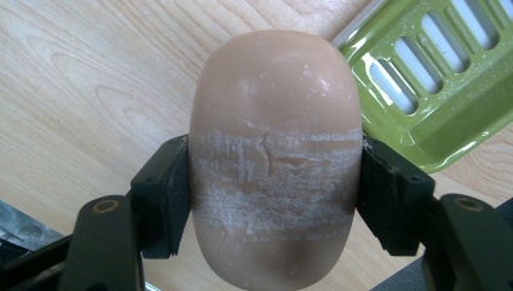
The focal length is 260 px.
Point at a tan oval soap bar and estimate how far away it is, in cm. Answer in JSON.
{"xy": [275, 135], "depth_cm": 7.2}
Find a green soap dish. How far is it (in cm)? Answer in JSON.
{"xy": [426, 50], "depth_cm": 15.2}
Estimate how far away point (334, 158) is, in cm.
7.6
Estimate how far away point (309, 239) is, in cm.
8.1
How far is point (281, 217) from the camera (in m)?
0.079
